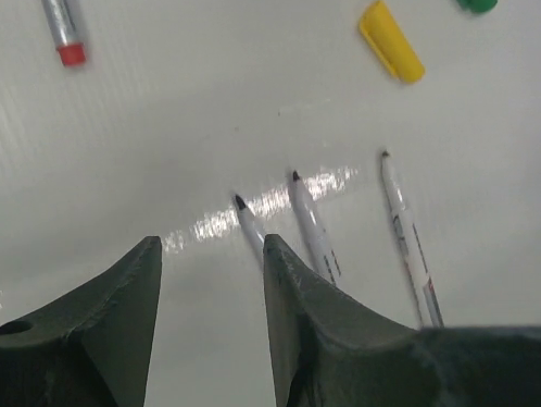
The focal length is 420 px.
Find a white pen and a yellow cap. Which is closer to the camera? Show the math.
White pen: pixel (402, 218), depth ≈ 21.7 cm
Yellow cap: pixel (380, 32), depth ≈ 19.0 cm
Compare the depths: 19.0 < 21.7
Closer to the camera: yellow cap
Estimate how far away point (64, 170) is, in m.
0.17
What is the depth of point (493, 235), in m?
0.24
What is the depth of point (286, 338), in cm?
8.3
